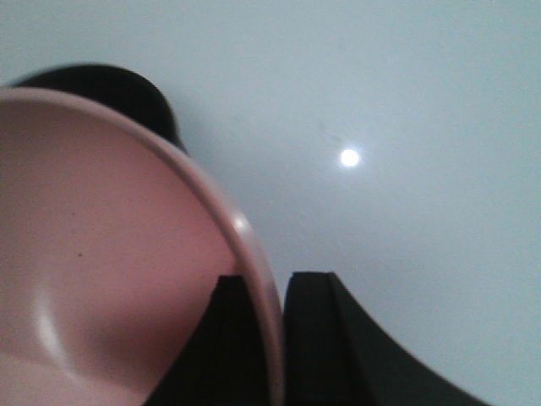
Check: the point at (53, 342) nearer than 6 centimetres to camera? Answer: no
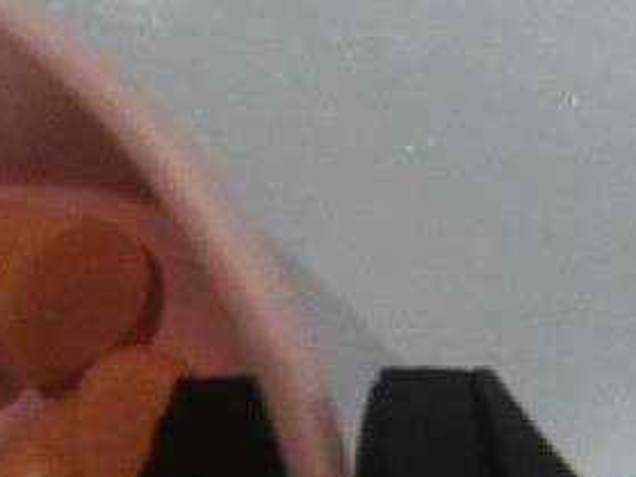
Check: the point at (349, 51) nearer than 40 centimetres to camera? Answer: yes
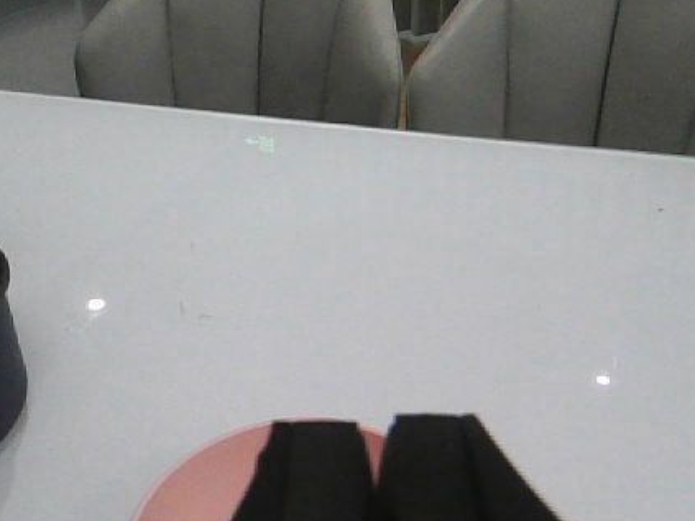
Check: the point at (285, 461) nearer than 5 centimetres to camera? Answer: no
